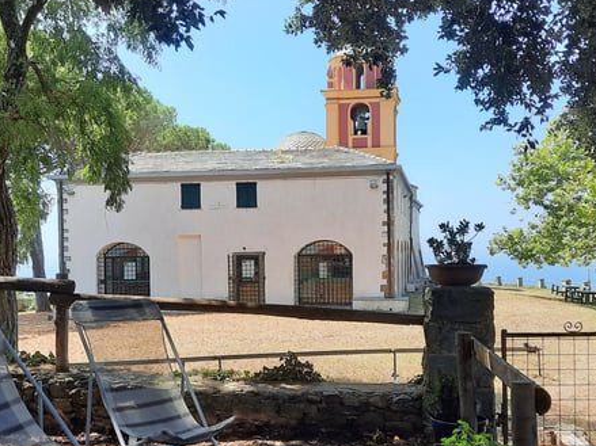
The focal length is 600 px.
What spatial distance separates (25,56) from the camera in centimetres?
676

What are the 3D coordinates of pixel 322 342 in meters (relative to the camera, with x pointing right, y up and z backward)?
(0.56, -2.72, -13.47)

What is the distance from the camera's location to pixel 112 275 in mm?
20636

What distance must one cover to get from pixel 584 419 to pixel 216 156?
51.6ft

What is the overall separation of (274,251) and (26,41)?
13.3 m

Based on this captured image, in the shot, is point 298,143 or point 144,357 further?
point 298,143

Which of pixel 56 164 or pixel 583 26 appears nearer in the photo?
pixel 583 26

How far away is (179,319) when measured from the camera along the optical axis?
60.1ft

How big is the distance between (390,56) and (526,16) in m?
1.32

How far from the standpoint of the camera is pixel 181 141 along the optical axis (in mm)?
26713

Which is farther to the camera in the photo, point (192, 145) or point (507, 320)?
point (192, 145)

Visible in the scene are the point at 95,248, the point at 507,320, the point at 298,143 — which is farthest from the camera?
the point at 298,143

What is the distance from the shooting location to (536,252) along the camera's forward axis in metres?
22.7

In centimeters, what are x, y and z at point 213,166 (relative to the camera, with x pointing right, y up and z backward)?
(-277, 187, -2002)

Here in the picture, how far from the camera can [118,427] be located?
9.83 feet

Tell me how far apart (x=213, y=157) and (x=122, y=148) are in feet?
43.7

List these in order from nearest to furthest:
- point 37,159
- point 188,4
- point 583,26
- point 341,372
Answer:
point 188,4, point 583,26, point 37,159, point 341,372

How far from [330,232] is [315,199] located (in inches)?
45.4

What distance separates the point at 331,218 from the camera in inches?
756

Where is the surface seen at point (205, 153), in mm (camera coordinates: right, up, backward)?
(-3221, 2406, -21216)

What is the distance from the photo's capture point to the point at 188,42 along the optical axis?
4.47 metres

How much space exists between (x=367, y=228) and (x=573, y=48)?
44.2 ft

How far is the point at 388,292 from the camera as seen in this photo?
18666 millimetres
